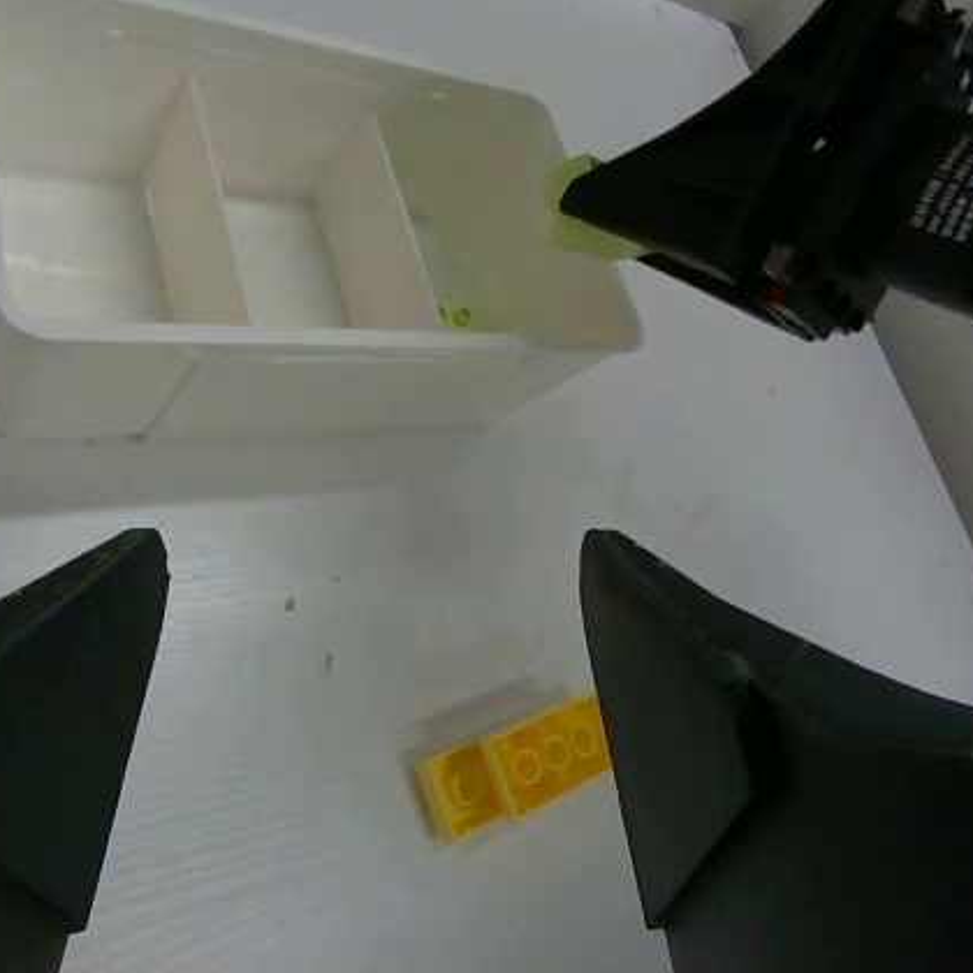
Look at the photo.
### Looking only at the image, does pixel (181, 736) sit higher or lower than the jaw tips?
Lower.

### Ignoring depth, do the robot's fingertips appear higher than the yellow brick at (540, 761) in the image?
Yes.

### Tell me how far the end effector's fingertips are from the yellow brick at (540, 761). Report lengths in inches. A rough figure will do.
9 inches.

